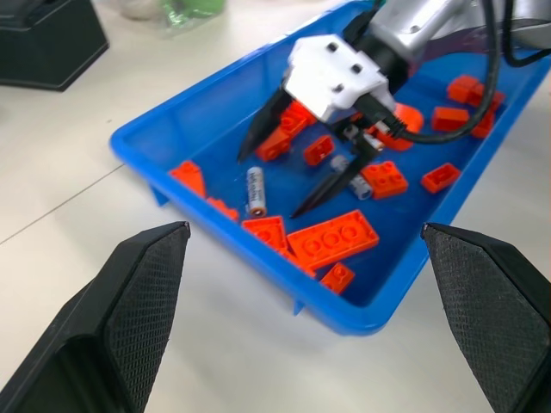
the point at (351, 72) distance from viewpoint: 18.9cm
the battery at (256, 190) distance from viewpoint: 26.7cm
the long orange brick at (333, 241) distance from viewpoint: 23.9cm
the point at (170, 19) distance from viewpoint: 47.5cm
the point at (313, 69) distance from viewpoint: 19.0cm
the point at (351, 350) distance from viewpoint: 20.4cm
